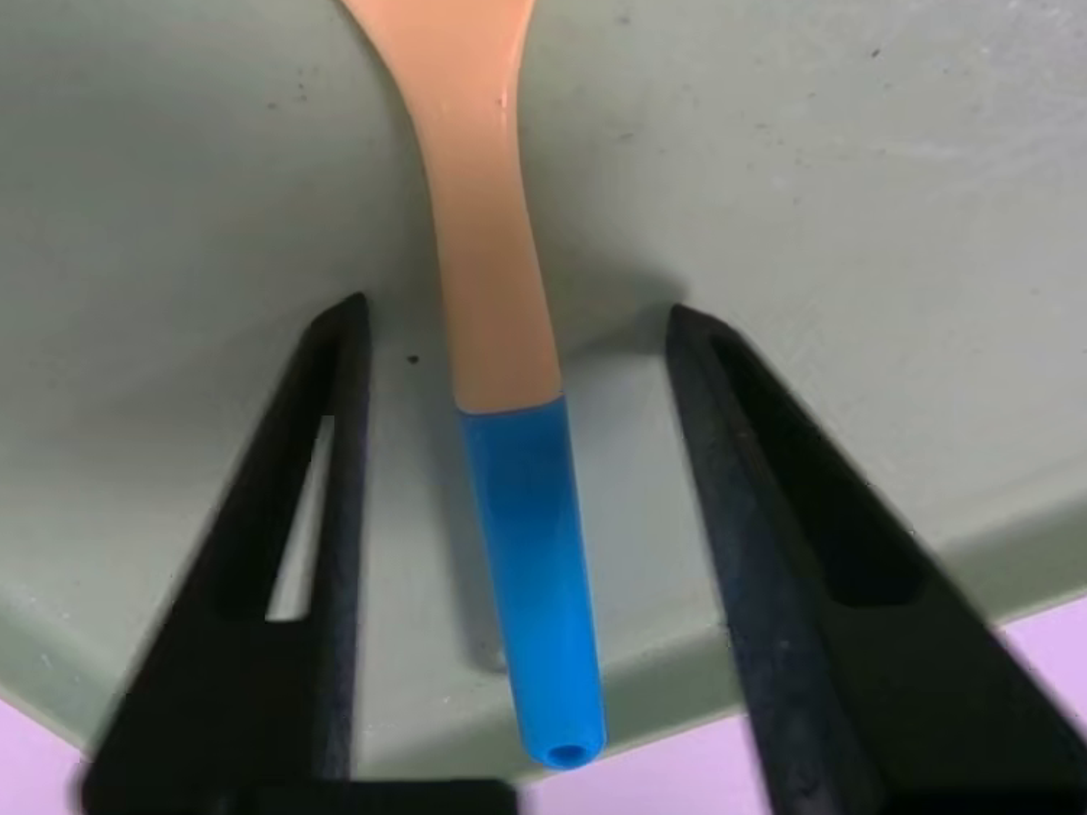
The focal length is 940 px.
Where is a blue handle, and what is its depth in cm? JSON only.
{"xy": [517, 442], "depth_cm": 11.7}
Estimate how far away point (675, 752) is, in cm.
19.1
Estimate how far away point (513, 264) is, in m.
0.108
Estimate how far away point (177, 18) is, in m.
0.097
